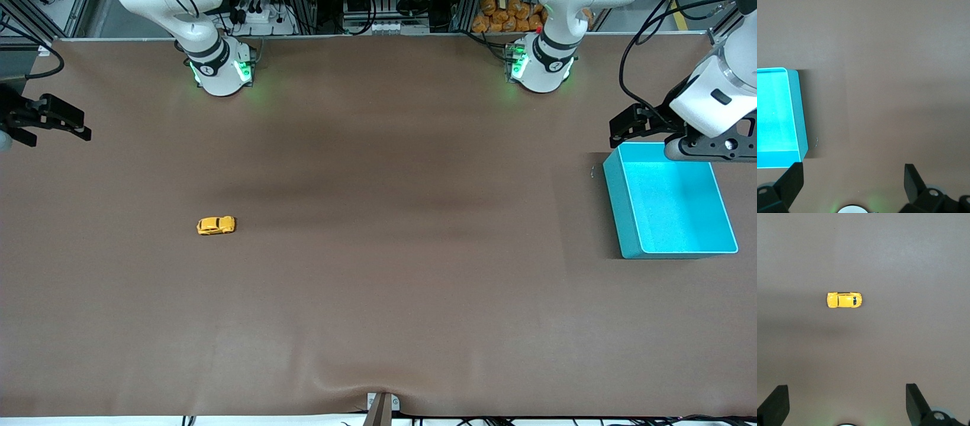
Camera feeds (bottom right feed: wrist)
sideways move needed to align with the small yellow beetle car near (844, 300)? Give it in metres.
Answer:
Probably 0.035 metres to the left.
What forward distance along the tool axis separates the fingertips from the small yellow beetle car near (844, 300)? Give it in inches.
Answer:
About 17.1 inches.
